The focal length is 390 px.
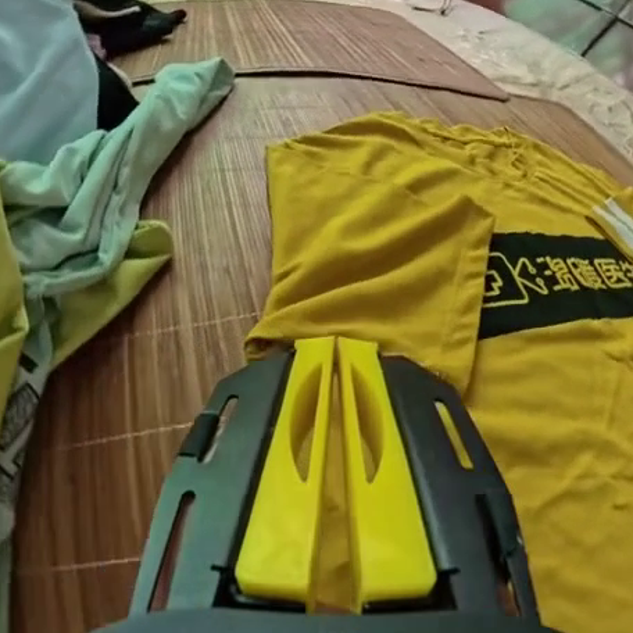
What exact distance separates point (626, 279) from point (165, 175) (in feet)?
1.481

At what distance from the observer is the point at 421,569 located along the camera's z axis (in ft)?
0.193

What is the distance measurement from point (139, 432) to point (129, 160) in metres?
0.194

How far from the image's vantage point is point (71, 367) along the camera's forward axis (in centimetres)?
20.5

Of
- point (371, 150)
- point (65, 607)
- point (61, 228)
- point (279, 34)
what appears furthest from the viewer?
point (279, 34)

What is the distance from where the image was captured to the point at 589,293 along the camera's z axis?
0.966 ft

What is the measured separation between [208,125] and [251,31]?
0.388m

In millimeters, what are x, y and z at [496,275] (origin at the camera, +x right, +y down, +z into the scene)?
(140, -34, 287)

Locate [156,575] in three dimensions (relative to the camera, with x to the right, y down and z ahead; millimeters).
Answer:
(-30, 46, 58)

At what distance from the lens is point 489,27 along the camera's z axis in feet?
2.822

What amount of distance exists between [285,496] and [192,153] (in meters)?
0.346

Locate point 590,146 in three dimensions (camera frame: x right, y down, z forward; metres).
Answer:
(0.456, -0.299, 0.531)

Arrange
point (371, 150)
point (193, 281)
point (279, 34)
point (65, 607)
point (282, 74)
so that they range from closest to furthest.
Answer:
point (65, 607) → point (193, 281) → point (371, 150) → point (282, 74) → point (279, 34)

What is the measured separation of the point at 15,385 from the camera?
155 millimetres

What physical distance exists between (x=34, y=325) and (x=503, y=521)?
22.1 centimetres

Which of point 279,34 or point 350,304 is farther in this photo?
point 279,34

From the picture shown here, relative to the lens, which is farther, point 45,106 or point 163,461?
point 45,106

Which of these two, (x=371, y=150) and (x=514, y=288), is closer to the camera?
(x=514, y=288)

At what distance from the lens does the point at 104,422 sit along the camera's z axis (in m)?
0.188

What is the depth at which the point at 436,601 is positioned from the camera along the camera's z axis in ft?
0.185

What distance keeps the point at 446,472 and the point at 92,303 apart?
214 mm

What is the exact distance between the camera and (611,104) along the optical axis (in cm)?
60.5

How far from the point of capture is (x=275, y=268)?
0.258 meters
